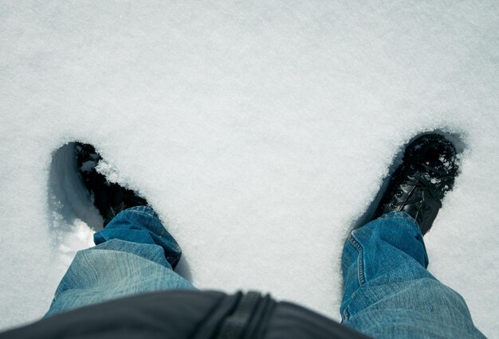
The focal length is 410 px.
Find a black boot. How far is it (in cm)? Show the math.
Location: (422, 180)
Endpoints: (404, 211), (444, 138)
Size in pixels = √((444 - 404)² + (211 - 138)²) = 83 px
Actual size ≈ 17.7 cm
Depth = focal length × actual size / size in pixels = 410 × 17.7 / 83 = 87.4 cm
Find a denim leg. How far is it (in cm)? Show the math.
Location: (122, 263)
Endpoints: (45, 314), (171, 236)
Size in pixels = √((171 - 45)² + (314 - 236)²) = 148 px
Actual size ≈ 24.0 cm
Depth = focal length × actual size / size in pixels = 410 × 24.0 / 148 = 66.5 cm
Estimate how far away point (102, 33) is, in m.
0.861
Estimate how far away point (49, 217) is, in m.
0.882
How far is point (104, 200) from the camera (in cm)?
90.3
